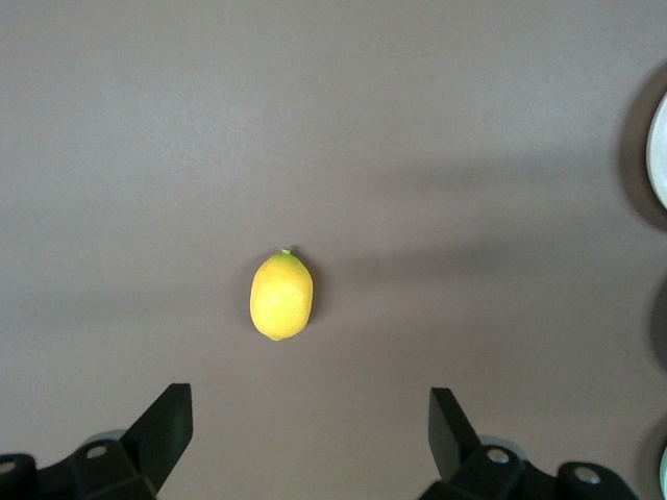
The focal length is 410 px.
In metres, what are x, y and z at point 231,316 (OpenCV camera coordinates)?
(-0.117, 0.069, 0.449)

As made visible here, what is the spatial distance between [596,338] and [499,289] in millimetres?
134

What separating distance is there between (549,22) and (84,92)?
454mm

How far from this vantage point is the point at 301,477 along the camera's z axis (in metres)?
0.502

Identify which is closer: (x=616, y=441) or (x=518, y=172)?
(x=518, y=172)

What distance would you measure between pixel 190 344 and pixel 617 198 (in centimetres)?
49.2

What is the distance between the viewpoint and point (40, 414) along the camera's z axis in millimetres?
476

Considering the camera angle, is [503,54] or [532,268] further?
[532,268]

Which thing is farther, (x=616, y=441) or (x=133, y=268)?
(x=616, y=441)

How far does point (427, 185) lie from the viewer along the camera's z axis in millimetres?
418

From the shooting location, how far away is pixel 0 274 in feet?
1.423

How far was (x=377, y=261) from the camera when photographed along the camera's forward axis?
1.433 ft

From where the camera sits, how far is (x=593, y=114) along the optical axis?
1.321 ft

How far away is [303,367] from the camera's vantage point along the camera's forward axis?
466 mm

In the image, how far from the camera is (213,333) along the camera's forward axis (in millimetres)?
454

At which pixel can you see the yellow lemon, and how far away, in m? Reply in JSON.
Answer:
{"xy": [282, 296], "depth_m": 0.383}

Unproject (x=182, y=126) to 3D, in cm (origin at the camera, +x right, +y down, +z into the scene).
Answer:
(-15.3, -12.7, 40.0)

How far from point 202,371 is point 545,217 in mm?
417
